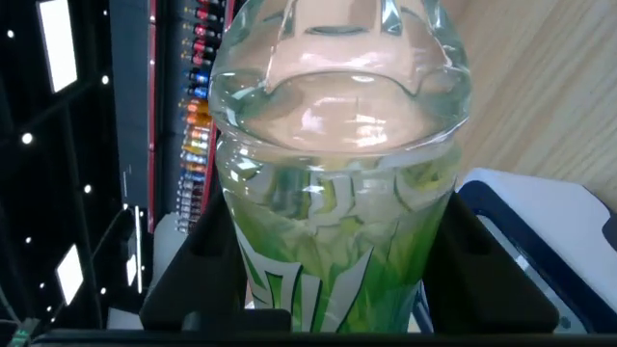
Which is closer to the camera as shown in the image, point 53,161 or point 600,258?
point 600,258

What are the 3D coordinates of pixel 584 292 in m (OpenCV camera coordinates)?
(0.088, 0.038, 0.100)

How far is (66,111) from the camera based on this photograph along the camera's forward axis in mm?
2751

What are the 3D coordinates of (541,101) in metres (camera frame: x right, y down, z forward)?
(0.157, -0.049, 0.211)

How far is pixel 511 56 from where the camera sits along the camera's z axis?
24.3cm

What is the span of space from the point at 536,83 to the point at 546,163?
2.35 inches

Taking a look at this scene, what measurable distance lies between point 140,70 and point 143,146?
1.567ft

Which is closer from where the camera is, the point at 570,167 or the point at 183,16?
the point at 570,167

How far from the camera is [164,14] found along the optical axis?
1.588m

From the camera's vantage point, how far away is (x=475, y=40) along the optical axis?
0.289m

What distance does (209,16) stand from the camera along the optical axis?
1581 mm

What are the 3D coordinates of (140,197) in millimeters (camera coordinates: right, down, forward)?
(-1165, 161, 2204)

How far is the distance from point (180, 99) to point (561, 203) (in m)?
1.940

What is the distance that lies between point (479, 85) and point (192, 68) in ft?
5.629

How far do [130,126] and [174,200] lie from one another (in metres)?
0.599

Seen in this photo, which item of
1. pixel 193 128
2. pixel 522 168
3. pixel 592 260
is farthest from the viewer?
pixel 193 128

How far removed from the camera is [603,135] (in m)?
0.171

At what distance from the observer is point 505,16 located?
0.838 feet

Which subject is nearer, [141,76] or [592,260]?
[592,260]

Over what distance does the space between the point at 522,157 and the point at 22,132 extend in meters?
3.238

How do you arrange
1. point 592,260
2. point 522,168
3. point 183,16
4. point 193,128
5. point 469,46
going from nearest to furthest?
point 592,260, point 522,168, point 469,46, point 183,16, point 193,128

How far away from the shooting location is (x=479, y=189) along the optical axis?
0.493 ft

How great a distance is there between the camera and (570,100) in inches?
7.55
